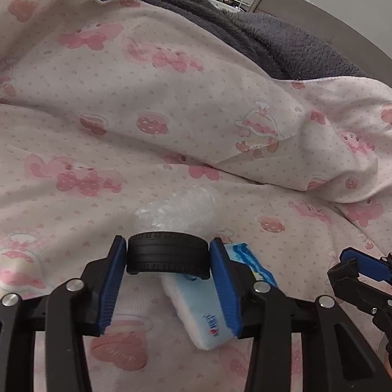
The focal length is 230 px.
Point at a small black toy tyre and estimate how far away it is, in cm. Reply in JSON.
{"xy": [167, 258], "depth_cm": 10.6}
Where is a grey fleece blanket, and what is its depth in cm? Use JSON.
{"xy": [262, 30], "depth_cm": 28.3}
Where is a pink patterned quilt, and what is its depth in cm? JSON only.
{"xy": [94, 123], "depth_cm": 20.7}
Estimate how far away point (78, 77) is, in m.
0.186
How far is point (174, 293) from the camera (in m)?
0.112
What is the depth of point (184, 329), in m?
0.111
